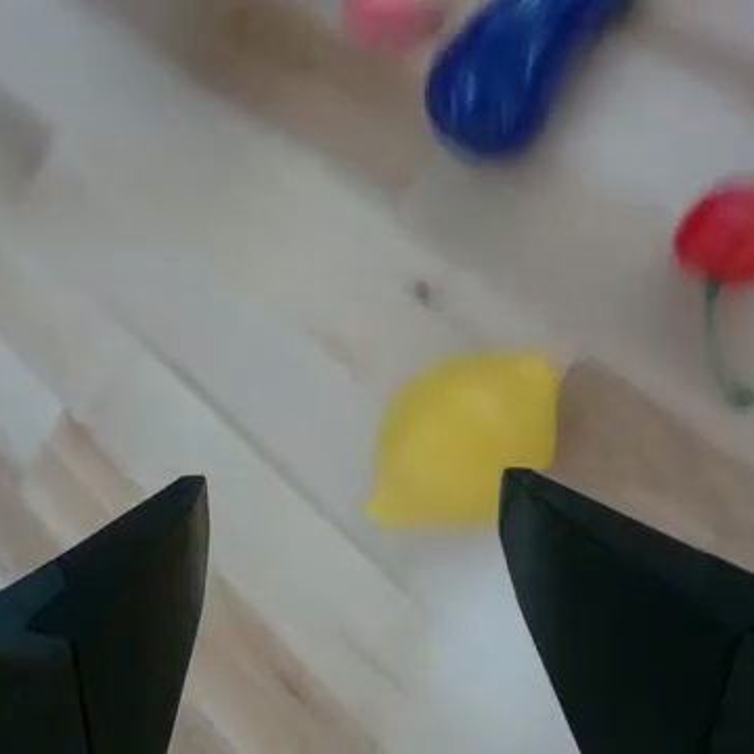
Is the yellow lemon within a radius of 4 cm around the gripper fingertips?
1: No
2: Yes
1
